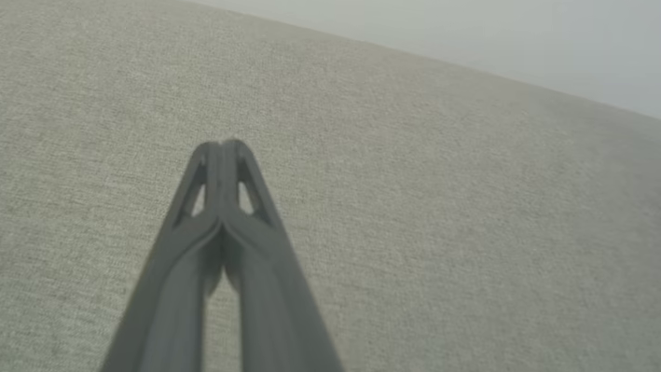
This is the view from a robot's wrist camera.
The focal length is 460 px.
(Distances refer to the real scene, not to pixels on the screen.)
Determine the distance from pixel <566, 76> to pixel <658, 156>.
310 mm
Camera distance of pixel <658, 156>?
481 mm
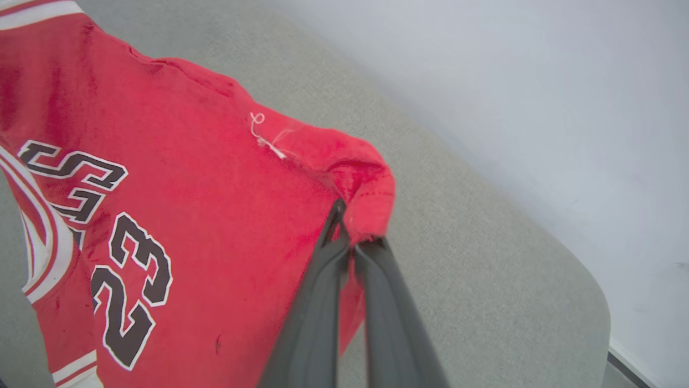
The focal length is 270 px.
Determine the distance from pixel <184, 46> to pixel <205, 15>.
74 mm
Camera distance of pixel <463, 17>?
391 mm
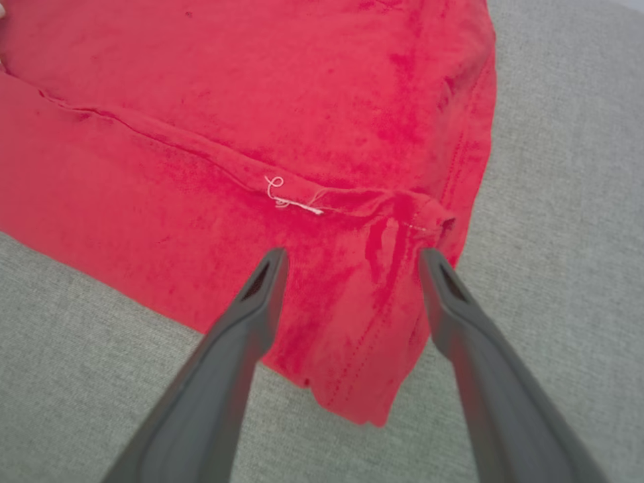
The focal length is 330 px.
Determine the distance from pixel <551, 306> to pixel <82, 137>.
264 mm
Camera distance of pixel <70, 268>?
172 mm
